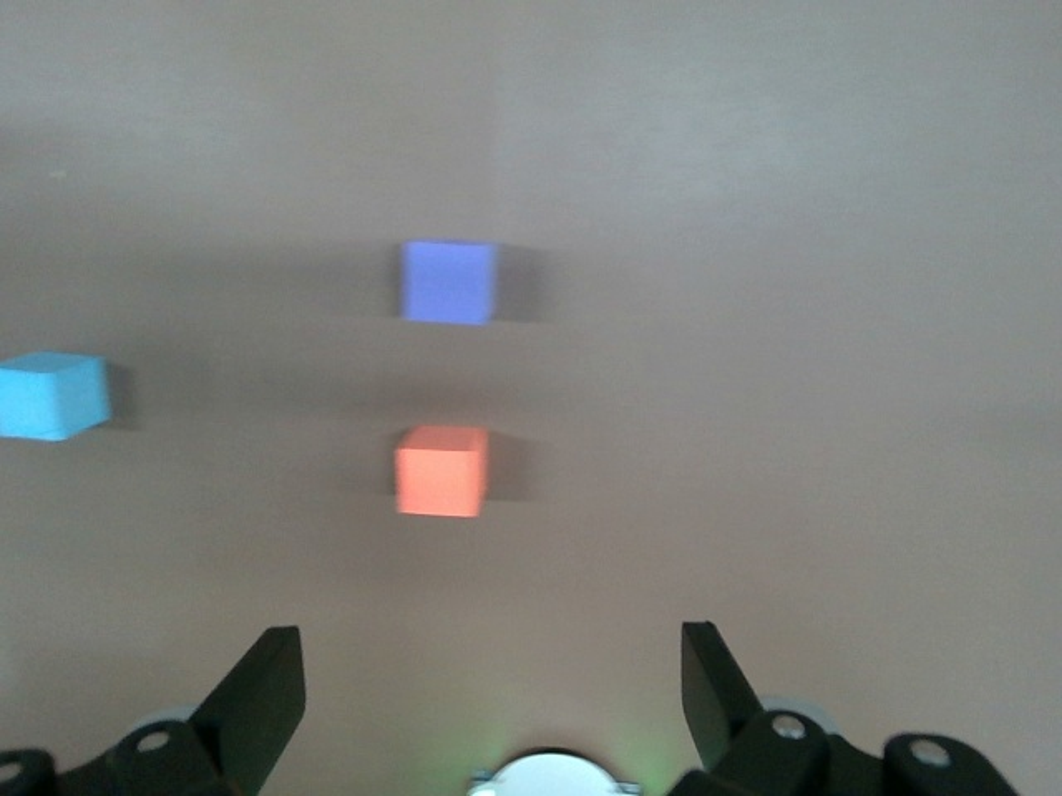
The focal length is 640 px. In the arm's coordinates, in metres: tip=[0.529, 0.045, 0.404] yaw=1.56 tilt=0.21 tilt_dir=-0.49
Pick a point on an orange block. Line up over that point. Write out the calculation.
Orange block: at (440, 460)
Spot straight below the gripper: (564, 328)
Offset right in the image: about -0.100 m
Offset up in the image: about -0.100 m
Image right, in the arm's axes = (cos(yaw), sin(yaw)) = (cos(1.56), sin(1.56)) = (0.011, 1.000)
Image up, in the arm's axes = (-sin(yaw), cos(yaw)) = (-1.000, 0.011)
Move = offset right * image right + offset up * image up = -0.100 * (0.011, 1.000) + (-0.100) * (-1.000, 0.011) = (0.099, -0.101) m
New position = tip + move = (0.529, 0.045) + (0.099, -0.101) = (0.628, -0.056) m
Distance to move = sqrt(0.099^2 + (-0.101)^2) = 0.141 m
Lined up before moving (within 0.02 m)? 0.141 >= 0.02, so no
